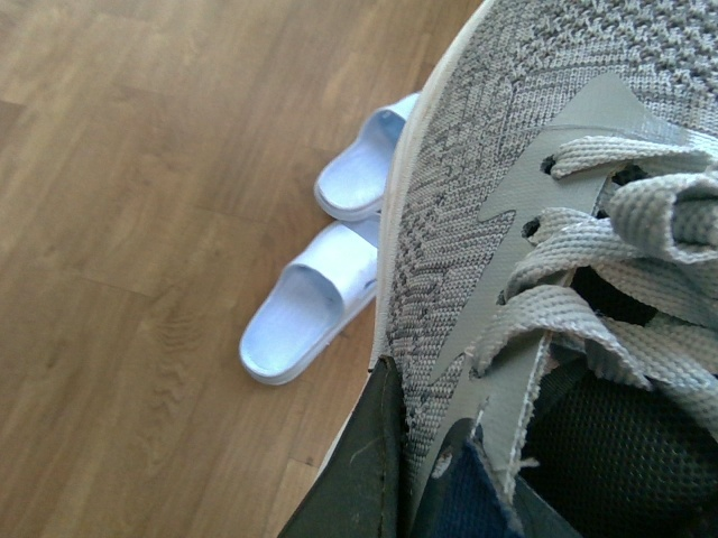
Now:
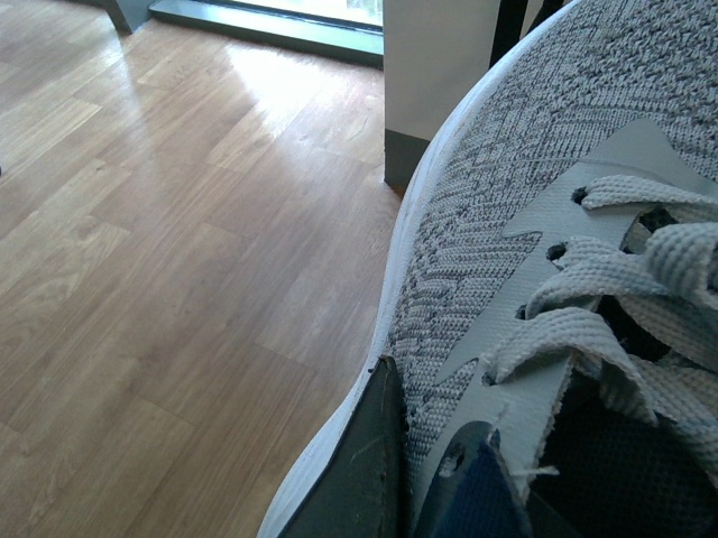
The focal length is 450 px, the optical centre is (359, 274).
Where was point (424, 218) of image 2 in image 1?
moved
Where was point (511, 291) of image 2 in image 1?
moved
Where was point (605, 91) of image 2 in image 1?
moved
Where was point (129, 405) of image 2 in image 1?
[7, 382]
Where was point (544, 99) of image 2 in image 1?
moved
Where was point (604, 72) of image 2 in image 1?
moved
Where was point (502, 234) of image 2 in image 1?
moved
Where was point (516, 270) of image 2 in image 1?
moved
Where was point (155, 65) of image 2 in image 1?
out of view
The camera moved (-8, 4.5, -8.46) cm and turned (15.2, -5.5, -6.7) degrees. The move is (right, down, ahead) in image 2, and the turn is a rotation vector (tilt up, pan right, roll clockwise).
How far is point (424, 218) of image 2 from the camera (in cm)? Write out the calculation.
In image 1: it moved, so can't triangulate
Depth ≈ 11.8 cm
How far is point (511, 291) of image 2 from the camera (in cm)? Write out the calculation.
In image 1: it moved, so can't triangulate
Depth ≈ 8.6 cm
